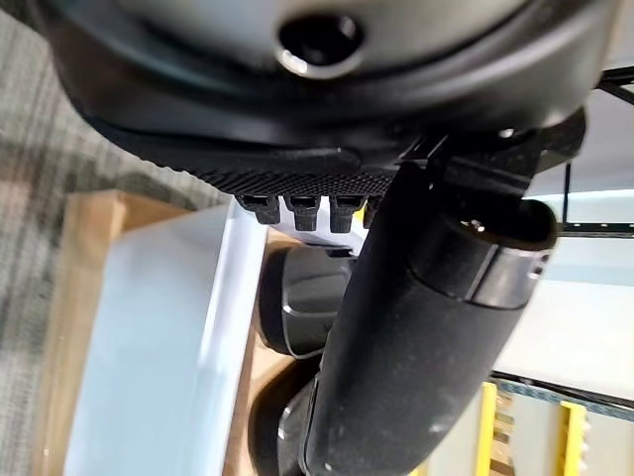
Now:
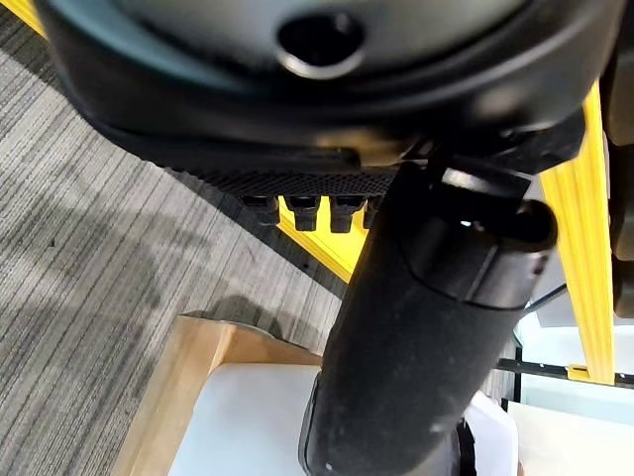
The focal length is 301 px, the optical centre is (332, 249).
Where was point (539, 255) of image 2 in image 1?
on the gripper
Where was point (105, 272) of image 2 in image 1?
out of view
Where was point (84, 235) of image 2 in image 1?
out of view
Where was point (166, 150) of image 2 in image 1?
on the gripper
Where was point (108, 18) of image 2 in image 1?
on the gripper
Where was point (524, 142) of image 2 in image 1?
on the gripper
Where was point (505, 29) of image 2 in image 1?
on the gripper
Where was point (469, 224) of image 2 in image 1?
on the gripper
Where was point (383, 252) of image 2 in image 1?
on the gripper
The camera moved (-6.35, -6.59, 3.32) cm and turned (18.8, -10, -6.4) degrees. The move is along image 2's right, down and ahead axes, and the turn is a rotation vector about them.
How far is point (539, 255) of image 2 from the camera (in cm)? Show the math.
Same point in image 1: it moves with the camera, so can't triangulate
Depth ≈ 5.7 cm
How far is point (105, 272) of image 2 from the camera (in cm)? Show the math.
Same point in image 1: out of view, so can't triangulate
Depth ≈ 44.6 cm
